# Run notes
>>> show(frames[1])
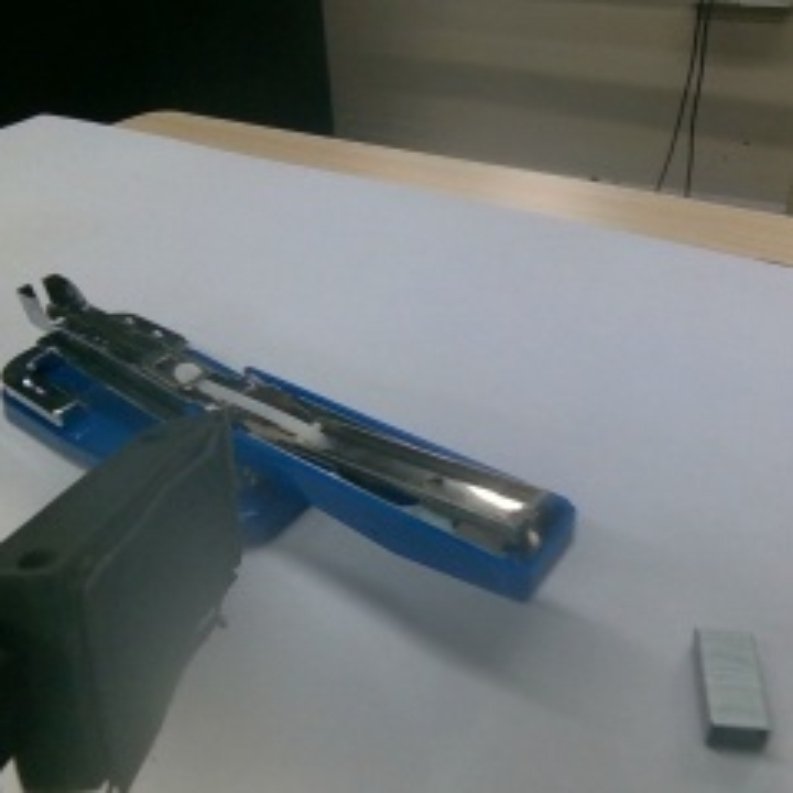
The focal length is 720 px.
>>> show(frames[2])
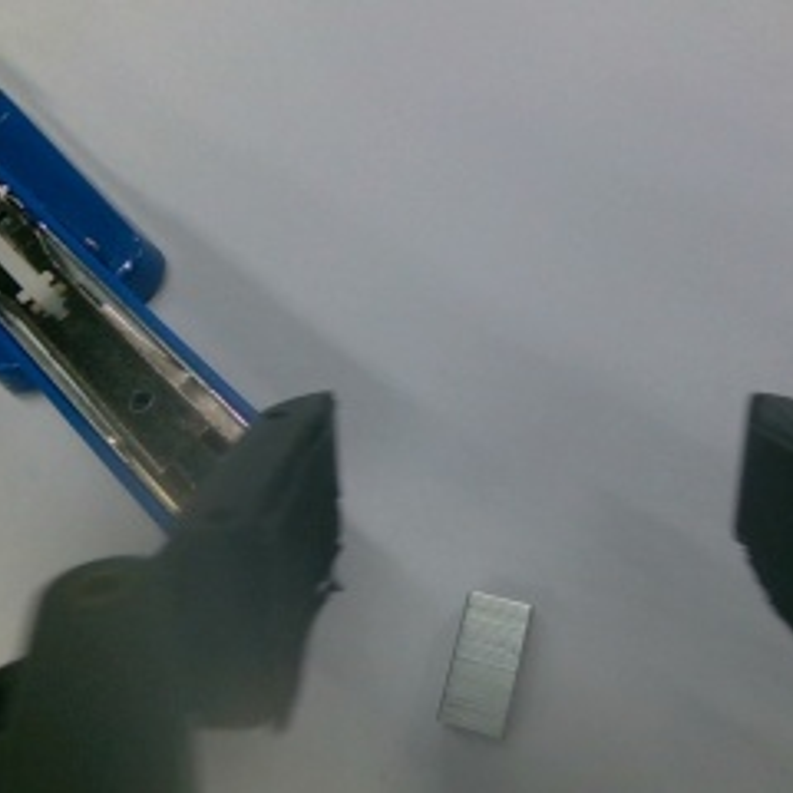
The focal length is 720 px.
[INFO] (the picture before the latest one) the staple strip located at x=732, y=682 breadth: 0.014m
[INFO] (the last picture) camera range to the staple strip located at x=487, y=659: 0.138m
